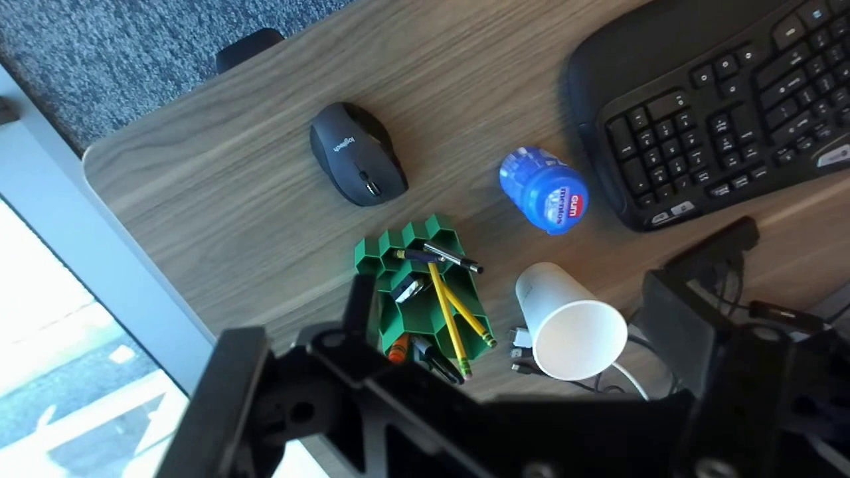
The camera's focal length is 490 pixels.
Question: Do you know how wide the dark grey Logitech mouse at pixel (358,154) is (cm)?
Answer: 6.7

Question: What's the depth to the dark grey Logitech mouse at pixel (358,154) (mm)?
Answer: 430

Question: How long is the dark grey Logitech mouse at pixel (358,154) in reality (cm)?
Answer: 10.1

